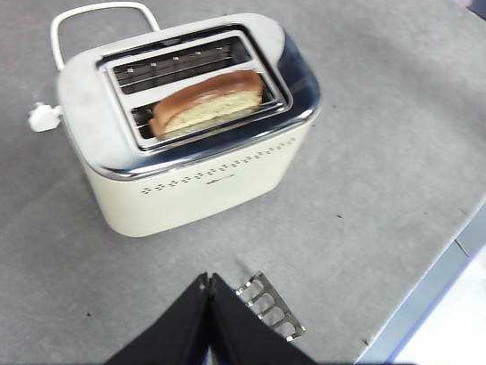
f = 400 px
What's the toaster @ 153,184's width (millimeters)? A rough figure will do.

~250 millimeters

How wide do my fingers need to spread to hold the bread @ 226,95 (millimeters)? A rough figure will do.

~37 millimeters

Estimate the real-world distance between the toaster @ 153,184 and the white plug @ 44,116. (in millimeters) A rough figure will do.

~271 millimeters

As seen in the photo, which lies farther from the camera: the brown crust @ 240,80 or the white plug @ 44,116?

The white plug

